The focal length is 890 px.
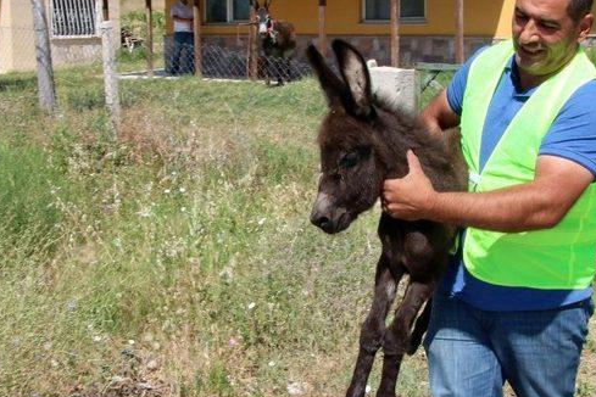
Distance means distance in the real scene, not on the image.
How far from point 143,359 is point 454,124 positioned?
233cm

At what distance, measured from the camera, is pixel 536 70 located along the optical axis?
8.94ft

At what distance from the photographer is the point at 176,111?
9218mm

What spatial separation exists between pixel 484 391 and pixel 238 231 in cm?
314

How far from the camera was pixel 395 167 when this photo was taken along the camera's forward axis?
287 cm

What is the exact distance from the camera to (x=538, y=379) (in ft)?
9.46

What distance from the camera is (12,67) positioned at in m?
28.0

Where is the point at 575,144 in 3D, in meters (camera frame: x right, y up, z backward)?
(0.81, 0.16, -2.60)

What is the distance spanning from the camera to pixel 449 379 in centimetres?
298

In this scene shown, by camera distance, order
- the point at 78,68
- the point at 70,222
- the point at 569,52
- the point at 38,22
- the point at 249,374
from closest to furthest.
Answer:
the point at 569,52 → the point at 249,374 → the point at 70,222 → the point at 38,22 → the point at 78,68

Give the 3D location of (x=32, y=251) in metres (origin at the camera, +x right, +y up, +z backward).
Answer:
(-1.77, -0.35, -5.97)

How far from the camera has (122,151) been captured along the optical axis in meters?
8.06

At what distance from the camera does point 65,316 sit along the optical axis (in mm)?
4437

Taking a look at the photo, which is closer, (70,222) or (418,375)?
(418,375)

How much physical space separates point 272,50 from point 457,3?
4.07 m

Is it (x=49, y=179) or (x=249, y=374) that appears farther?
(x=49, y=179)

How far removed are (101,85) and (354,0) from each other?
7.90 m

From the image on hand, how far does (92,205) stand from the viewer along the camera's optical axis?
6899 mm

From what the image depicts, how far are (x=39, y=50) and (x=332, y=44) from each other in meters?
9.43

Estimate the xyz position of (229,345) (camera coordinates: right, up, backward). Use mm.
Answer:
(-361, -777, -4717)

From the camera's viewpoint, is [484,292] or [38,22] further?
[38,22]

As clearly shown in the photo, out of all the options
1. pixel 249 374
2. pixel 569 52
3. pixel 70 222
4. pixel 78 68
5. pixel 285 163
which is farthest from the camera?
pixel 78 68

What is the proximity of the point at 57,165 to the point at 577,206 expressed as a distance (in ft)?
18.4
